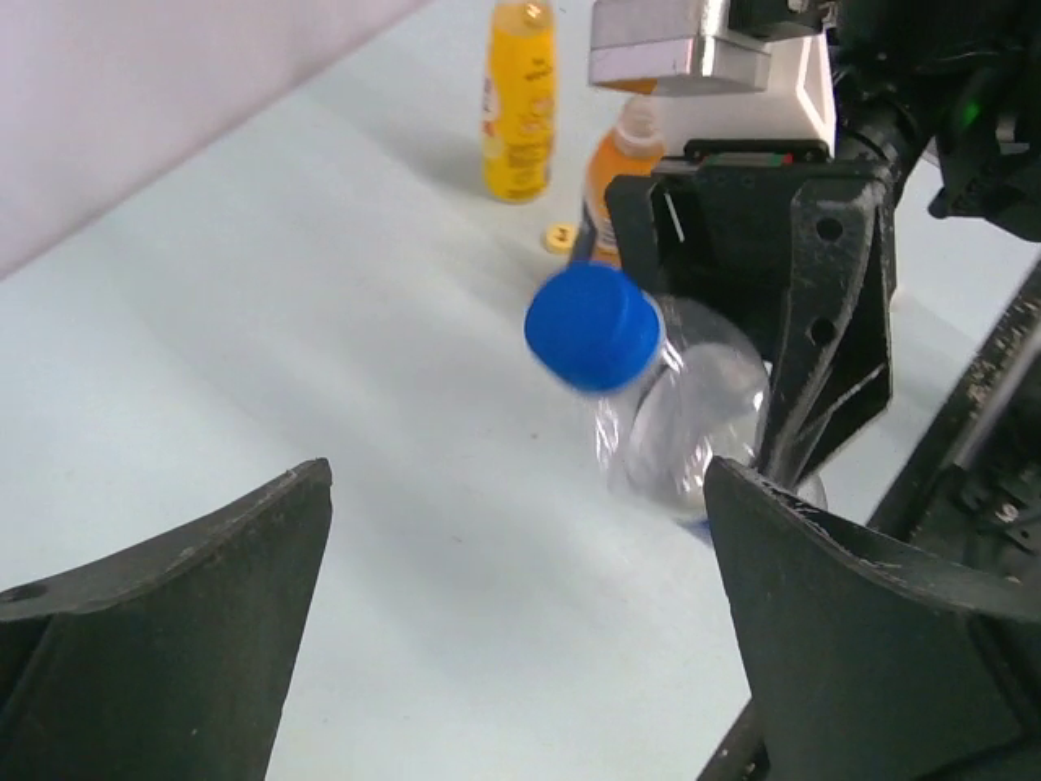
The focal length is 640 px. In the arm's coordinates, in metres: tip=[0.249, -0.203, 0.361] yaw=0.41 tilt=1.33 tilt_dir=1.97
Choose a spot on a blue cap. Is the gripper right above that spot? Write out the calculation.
Blue cap: pixel (594, 326)
Where the gripper would land: (510, 627)
Error right in the picture ≈ 0.018 m
Error up in the picture ≈ 0.031 m
Picture right, in the arm's axes = (cos(yaw), sin(yaw)) = (cos(0.41), sin(0.41)) = (0.917, 0.399)
Picture up, in the arm's axes = (-sin(yaw), cos(yaw)) = (-0.399, 0.917)
Move = error right × picture right + error up × picture up = 0.018 × (0.917, 0.399) + 0.031 × (-0.399, 0.917) = (0.004, 0.036) m
Goal = tip + move = (0.249, -0.203) + (0.004, 0.036) = (0.253, -0.167) m
Distance to move = √(0.004² + 0.036²) = 0.036 m
Lined up (within 0.02 m)? 0.036 ≥ 0.02, so no
